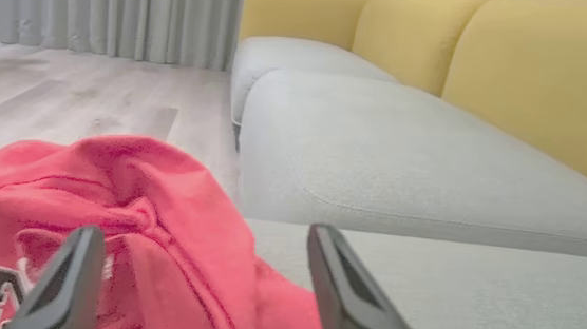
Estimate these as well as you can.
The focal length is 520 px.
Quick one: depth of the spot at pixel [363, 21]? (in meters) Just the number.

2.741

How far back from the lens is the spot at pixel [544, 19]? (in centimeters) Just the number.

133.0

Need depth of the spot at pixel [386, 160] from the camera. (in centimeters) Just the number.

79.1

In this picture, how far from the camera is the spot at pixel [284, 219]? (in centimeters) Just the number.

71.4

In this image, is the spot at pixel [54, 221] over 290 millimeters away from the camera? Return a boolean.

False

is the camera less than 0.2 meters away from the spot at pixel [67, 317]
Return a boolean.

True

